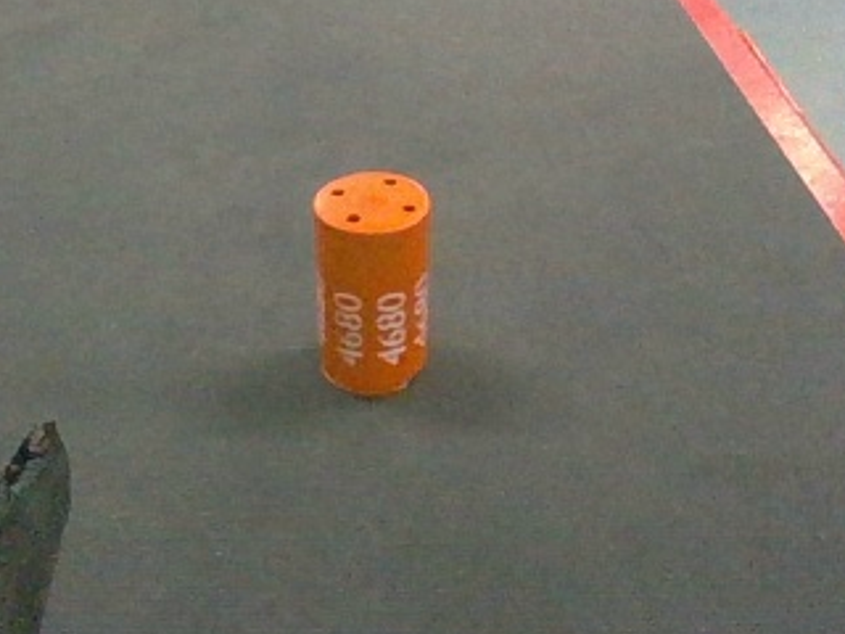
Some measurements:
[INFO] fingertip-to-orange cap @ (373, 283) lateral offset: left by 2cm
